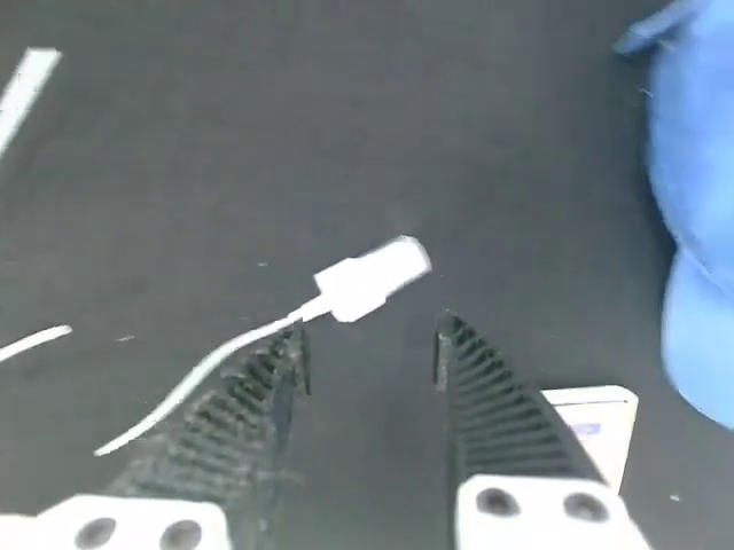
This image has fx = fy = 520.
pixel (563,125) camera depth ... 234mm
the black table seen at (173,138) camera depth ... 200mm
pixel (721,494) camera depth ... 298mm
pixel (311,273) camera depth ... 223mm
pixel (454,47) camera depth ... 217mm
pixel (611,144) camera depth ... 240mm
